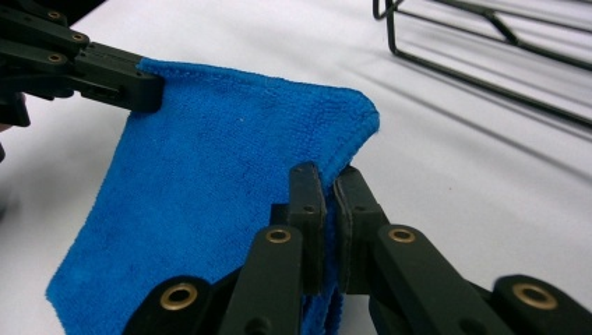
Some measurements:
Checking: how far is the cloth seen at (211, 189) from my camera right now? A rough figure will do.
15 cm
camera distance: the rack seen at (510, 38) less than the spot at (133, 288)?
No
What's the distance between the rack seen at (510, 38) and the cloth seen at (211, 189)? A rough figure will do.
19 cm
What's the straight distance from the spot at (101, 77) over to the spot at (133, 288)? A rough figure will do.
11 cm
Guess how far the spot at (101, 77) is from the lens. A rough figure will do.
15 cm
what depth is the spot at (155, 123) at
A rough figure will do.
17 cm
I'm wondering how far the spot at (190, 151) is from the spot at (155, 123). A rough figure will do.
3 cm
